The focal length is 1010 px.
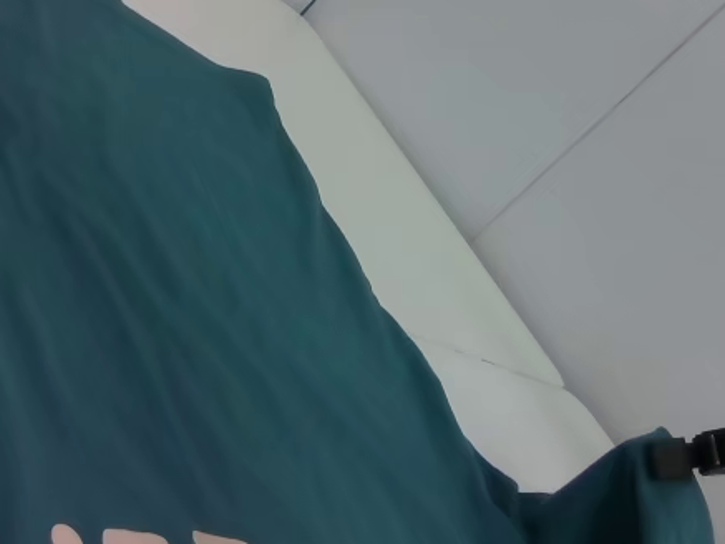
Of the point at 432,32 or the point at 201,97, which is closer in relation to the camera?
the point at 201,97

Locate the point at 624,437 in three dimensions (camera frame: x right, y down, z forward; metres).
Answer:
(0.230, 0.145, 0.893)

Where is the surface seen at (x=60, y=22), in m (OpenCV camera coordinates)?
(-0.177, -0.147, 0.596)

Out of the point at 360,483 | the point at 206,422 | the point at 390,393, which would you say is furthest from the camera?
the point at 390,393

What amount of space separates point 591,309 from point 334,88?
1.137 ft

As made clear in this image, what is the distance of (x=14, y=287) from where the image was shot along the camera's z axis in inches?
15.10

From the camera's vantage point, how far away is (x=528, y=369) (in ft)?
2.796

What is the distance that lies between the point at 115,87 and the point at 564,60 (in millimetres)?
534

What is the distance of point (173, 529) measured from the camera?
14.05 inches

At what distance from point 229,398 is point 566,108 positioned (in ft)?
2.084

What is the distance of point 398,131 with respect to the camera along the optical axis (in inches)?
42.86

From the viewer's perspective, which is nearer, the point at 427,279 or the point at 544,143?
the point at 427,279

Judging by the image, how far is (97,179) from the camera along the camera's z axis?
1.628 ft

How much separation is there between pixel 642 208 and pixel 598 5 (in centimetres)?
20.8

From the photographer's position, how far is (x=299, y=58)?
1015 mm

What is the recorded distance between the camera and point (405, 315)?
70.6 cm

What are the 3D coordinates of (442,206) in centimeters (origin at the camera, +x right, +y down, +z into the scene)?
(8.3, -6.8, 104.5)

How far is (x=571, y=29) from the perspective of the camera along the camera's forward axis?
0.988 m

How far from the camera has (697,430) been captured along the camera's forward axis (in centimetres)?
86.1

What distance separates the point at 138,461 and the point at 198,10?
0.570 m

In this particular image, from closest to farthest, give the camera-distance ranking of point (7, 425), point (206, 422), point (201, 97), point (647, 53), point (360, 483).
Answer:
point (7, 425) → point (206, 422) → point (360, 483) → point (201, 97) → point (647, 53)

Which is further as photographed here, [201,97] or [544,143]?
[544,143]

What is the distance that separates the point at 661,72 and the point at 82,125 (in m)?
0.598
